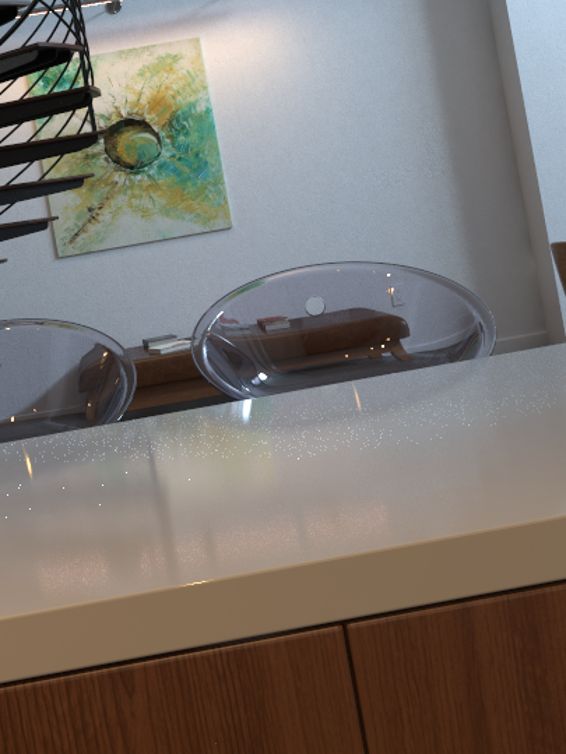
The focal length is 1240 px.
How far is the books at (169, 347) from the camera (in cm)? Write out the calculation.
Endpoints: (147, 350), (191, 344)
Physical size: about 25.3 cm
Apparent size = sqrt((191 - 147)^2 + (350 - 344)^2) = 44 px
Depth = focal length * physical size / apparent size = 1240 * 25.3 / 44 = 713.0 cm
